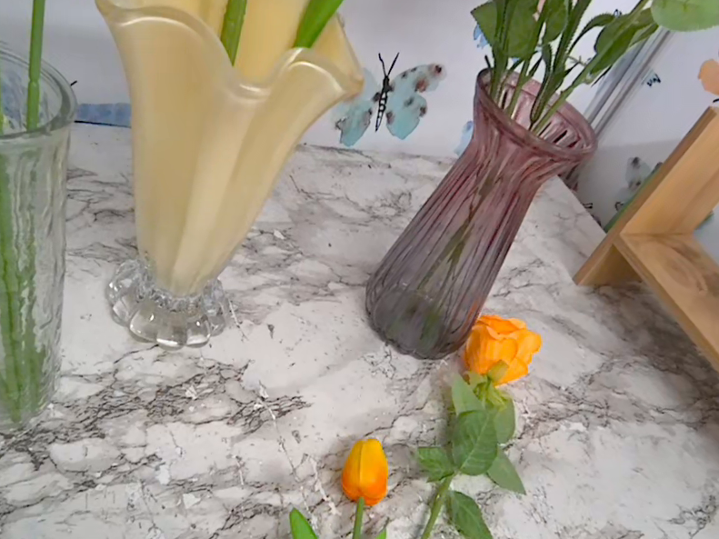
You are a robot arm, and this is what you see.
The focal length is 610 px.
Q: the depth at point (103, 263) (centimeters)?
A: about 48.1 cm
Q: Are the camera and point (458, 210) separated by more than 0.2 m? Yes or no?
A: yes
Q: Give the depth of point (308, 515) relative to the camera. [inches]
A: about 15.8 in
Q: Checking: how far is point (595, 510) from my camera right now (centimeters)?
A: about 50.9 cm
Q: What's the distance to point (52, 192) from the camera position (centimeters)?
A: about 28.2 cm
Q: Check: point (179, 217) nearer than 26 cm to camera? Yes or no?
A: no
